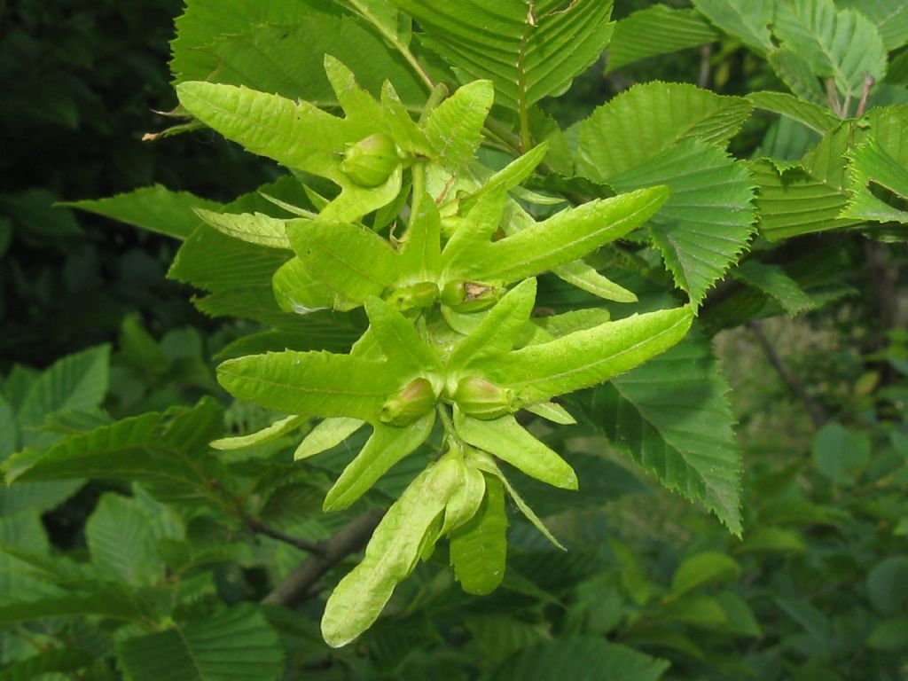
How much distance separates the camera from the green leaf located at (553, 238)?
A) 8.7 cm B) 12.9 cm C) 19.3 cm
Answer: C
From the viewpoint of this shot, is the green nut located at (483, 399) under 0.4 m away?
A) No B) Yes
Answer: B
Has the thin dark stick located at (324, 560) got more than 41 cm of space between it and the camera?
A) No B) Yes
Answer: A
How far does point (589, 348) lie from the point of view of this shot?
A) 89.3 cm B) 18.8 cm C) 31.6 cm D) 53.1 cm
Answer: B
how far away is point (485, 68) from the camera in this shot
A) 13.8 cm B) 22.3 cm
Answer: B
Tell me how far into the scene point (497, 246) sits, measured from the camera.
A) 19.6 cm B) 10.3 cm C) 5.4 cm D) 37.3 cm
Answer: A
